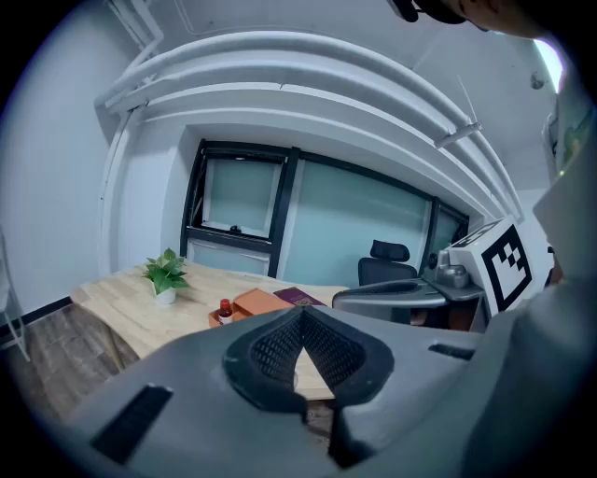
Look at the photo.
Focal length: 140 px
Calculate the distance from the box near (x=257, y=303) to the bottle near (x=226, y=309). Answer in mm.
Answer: 133 millimeters.
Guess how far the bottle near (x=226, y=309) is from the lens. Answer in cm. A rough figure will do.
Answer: 39 centimeters.
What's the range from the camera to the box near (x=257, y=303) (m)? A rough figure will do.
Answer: 0.50 meters.
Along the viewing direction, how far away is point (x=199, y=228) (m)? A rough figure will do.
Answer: 1.20 meters.
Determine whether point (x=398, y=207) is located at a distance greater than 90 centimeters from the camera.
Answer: Yes.
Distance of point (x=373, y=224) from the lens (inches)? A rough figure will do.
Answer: 51 inches.
